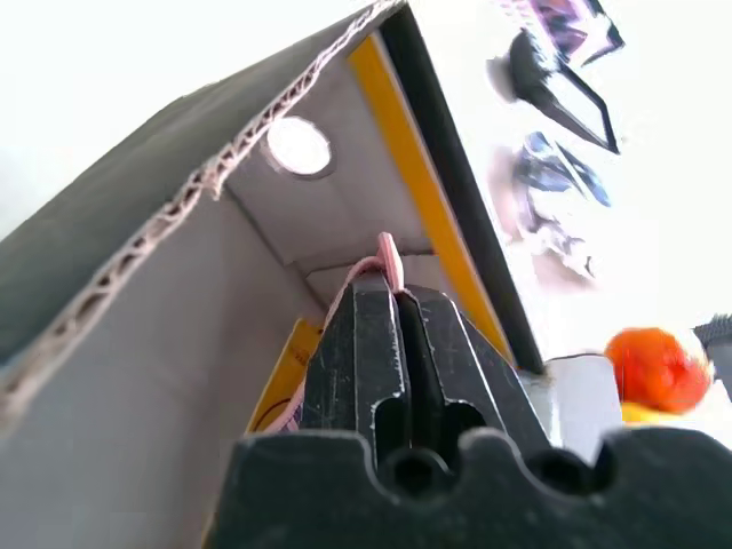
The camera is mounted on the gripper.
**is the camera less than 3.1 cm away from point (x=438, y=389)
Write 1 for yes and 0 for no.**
0

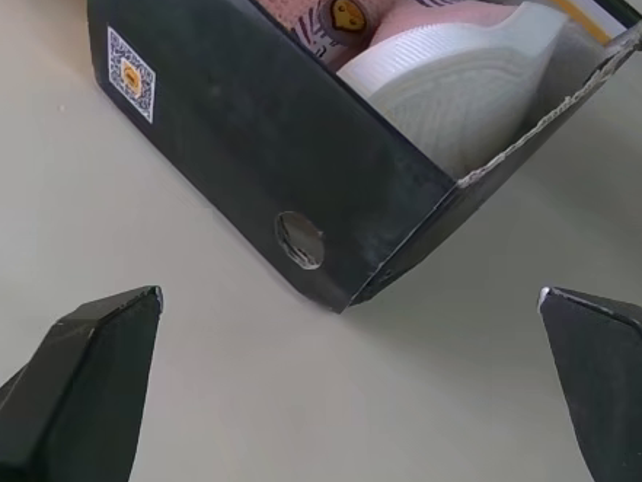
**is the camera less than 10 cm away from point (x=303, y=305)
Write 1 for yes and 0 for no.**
0

